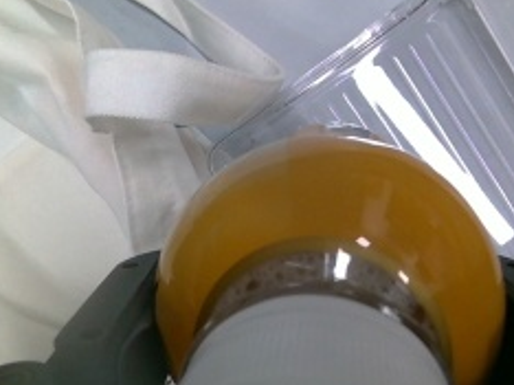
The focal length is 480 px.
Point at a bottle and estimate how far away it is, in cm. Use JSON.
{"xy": [306, 320], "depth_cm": 6.1}
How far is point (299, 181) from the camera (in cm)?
7.8
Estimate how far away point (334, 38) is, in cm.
26.0
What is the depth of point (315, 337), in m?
0.058
